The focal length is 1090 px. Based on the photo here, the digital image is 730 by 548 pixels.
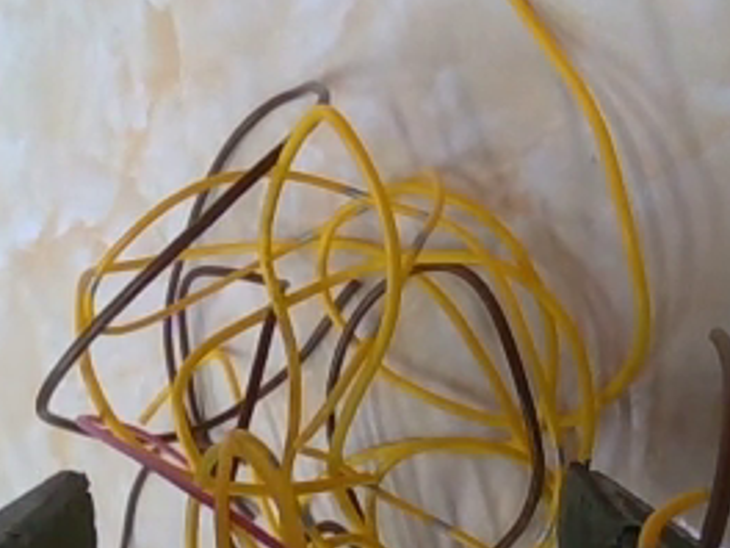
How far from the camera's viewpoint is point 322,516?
0.191 metres

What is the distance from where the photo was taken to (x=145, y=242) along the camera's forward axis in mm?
245

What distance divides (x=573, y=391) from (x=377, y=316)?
41 mm

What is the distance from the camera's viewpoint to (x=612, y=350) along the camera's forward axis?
15.6cm

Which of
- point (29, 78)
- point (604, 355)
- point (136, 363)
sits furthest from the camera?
point (29, 78)

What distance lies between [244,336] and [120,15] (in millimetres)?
80

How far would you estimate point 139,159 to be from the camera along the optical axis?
243 millimetres

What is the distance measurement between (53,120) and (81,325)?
0.052m

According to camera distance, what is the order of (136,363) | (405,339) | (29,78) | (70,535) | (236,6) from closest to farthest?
(70,535) → (405,339) → (236,6) → (136,363) → (29,78)

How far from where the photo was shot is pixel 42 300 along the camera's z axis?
0.284 meters

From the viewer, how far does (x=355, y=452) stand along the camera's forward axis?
197 mm

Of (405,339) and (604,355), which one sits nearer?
(604,355)

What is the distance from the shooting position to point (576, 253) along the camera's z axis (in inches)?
6.26

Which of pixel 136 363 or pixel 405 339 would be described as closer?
pixel 405 339

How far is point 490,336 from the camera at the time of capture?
0.564ft

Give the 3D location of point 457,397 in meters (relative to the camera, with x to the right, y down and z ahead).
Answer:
(0.015, 0.020, 0.178)

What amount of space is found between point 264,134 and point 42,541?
109mm

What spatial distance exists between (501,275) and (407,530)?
53mm

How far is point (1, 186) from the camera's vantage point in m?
0.295

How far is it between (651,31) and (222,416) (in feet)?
0.389

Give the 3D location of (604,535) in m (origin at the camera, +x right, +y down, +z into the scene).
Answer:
(0.027, 0.030, 0.123)

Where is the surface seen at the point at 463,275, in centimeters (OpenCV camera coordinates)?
(1.5, 0.0, 17.3)

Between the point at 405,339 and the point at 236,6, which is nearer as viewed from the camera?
the point at 405,339
